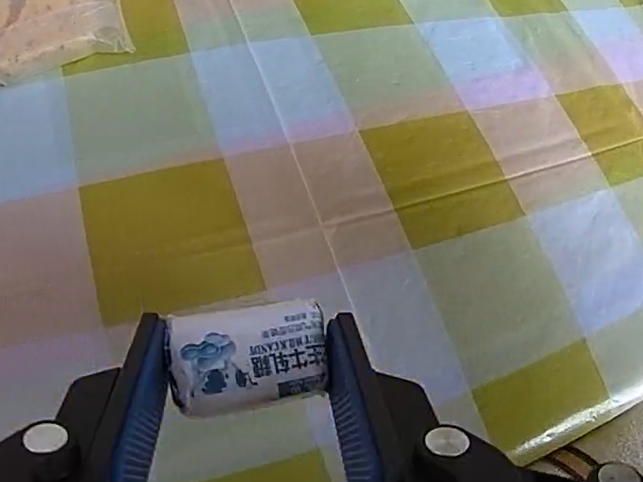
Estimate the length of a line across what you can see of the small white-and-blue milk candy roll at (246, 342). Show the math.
Physical size ≈ 2.0 cm
Opposite edges: (242, 307), (254, 406)
Size in pixels = √((254 - 242)² + (406 - 307)²) = 100 px
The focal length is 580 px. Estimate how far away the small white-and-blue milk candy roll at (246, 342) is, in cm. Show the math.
Depth = focal length × physical size / size in pixels = 580 × 2.0 / 100 = 11.6 cm
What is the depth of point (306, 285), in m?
0.20
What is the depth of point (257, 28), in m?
0.26
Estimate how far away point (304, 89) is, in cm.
24.1
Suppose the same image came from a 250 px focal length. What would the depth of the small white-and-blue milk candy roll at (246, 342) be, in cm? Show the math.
Depth = focal length × physical size / size in pixels = 250 × 2.0 / 100 = 5.0 cm
